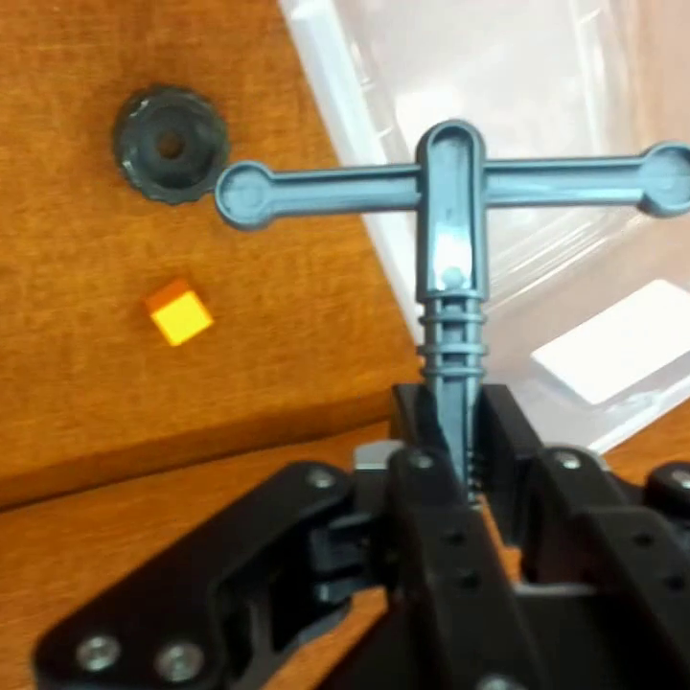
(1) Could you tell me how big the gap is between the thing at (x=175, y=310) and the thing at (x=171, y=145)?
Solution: approx. 5.1 cm
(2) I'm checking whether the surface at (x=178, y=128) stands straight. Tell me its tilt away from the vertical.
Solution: approx. 78°
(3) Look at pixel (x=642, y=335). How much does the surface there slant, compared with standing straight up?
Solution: approx. 20°
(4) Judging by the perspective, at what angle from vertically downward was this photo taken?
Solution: approx. 32°
